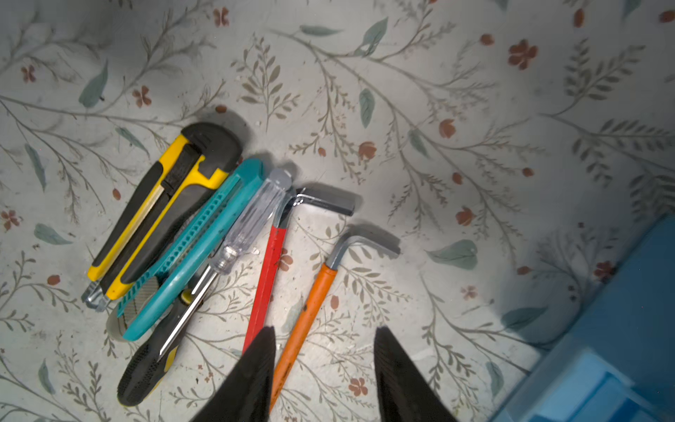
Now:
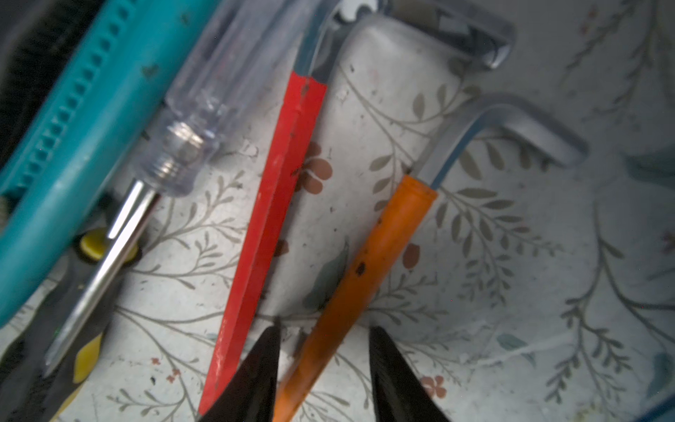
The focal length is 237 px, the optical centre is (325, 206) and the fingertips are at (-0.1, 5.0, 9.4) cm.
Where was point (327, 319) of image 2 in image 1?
[291, 336]
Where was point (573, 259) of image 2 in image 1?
[418, 303]
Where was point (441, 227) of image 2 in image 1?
[347, 287]
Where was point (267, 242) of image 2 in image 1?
[266, 293]
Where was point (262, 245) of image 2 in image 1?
[264, 294]
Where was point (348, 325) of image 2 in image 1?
[302, 341]
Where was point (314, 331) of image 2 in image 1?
[286, 344]
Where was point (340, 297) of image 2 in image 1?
[298, 324]
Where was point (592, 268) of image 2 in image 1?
[430, 308]
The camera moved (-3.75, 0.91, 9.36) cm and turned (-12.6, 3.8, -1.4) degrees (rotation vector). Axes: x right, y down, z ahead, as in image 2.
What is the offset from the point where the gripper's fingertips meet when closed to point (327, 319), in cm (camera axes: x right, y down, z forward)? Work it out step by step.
In image 1: (291, 336)
Lens distortion: small
Corrected for the turn = (291, 336) rotated by (12.6, -3.8, 1.4) degrees = (276, 275)
Shift in x = 276 - 327 = -51 px
Pixels from centre = 276 - 325 = -49 px
Depth = (focal length × move right - pixels from centre × move ahead) / shift = (237 × (-3.75) - (-49) × 9.36) / (-51) = (-888.75 - (-458.64)) / (-51) = -430.11 / (-51) = 8.4 cm
Right of the camera ≈ 0.1 cm
Down from the camera ≈ 3.8 cm
Offset = (right, down, depth) - fingertips = (0.1, 3.8, 8.4) - (-0.1, 5.0, 9.4) = (0.2, -1.2, -1.0) cm
Would the fingertips close on that exact spot? maybe
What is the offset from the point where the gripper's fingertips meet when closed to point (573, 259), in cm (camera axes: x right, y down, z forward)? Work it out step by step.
In image 1: (418, 303)
Lens distortion: small
Corrected for the turn = (418, 303) rotated by (12.6, -3.8, 1.4) degrees = (394, 247)
Shift in x = 394 - 573 = -179 px
Pixels from centre = 394 - 325 = 69 px
Depth = (focal length × move right - pixels from centre × move ahead) / shift = (237 × (-3.75) - 69 × 9.36) / (-179) = (-888.75 - 645.84) / (-179) = -1534.59 / (-179) = 8.6 cm
Right of the camera = (x - centre x) × depth / focal length = (573 - 325) × 8.6 / 237 = 9.0 cm
Down from the camera = (y - centre y) × depth / focal length = (259 - 206) × 8.6 / 237 = 1.9 cm
Offset = (right, down, depth) - fingertips = (9.0, 1.9, 8.6) - (-0.1, 5.0, 9.4) = (9.1, -3.1, -0.8) cm
Would the fingertips close on that exact spot? no
